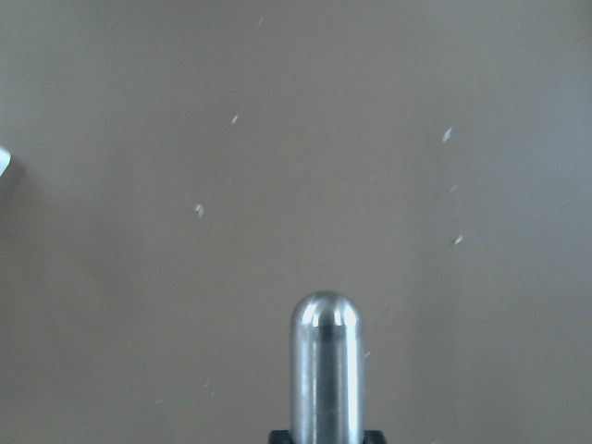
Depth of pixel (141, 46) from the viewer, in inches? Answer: I'd estimate 14 in.
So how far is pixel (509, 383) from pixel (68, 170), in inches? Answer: Around 15 in, point to point.
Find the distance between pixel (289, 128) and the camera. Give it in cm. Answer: Estimated at 35 cm.
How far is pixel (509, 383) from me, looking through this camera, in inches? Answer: Roughly 13 in.
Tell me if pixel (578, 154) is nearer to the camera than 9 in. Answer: no
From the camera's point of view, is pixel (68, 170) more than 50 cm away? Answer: no
